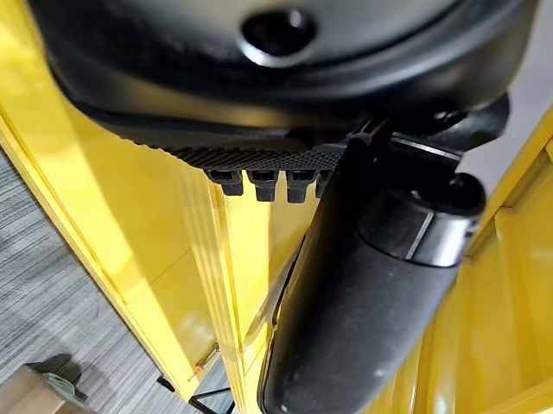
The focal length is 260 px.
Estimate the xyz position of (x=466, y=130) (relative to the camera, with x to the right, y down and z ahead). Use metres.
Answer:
(0.033, -0.017, 0.049)

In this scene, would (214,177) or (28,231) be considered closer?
(214,177)

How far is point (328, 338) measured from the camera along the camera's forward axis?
63mm

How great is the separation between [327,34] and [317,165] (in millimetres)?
59

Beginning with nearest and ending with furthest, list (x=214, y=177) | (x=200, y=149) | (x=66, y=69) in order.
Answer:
(x=66, y=69) → (x=200, y=149) → (x=214, y=177)

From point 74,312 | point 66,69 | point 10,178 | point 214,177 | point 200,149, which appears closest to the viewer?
point 66,69

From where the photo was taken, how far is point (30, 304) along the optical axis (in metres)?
0.691

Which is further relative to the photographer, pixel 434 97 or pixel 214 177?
pixel 214 177

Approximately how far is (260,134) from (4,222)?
2.758 ft

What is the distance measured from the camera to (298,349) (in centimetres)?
6.9

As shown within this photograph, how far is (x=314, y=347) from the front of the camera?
0.066 m

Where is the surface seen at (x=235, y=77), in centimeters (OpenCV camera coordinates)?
(-0.9, -2.4, 4.5)

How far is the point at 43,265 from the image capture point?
69.5 centimetres

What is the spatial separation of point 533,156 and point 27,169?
696mm

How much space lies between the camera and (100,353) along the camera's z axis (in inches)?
37.36

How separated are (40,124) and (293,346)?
57.4 centimetres

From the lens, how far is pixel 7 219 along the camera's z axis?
23.51 inches

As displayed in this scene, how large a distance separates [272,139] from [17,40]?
541 mm

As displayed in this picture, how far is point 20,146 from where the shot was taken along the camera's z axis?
1.382 feet

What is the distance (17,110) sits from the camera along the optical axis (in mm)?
398

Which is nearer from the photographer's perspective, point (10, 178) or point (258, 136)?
point (258, 136)

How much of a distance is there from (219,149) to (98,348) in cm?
118.0

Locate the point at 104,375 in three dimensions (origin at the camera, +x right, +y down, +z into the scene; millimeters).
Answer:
(-708, 601, 998)
